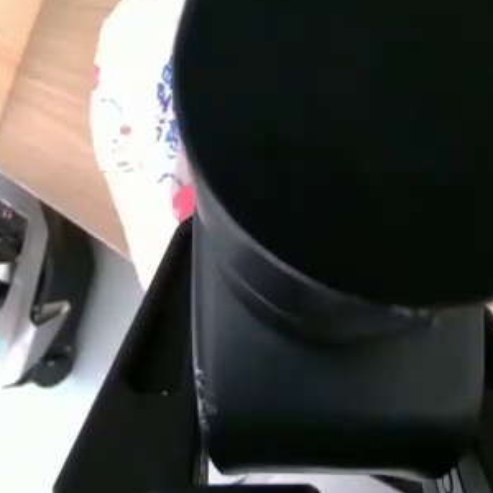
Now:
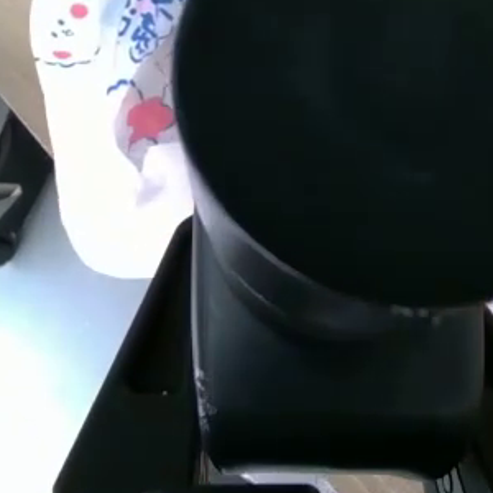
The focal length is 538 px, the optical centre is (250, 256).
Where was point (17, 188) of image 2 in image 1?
[65, 304]
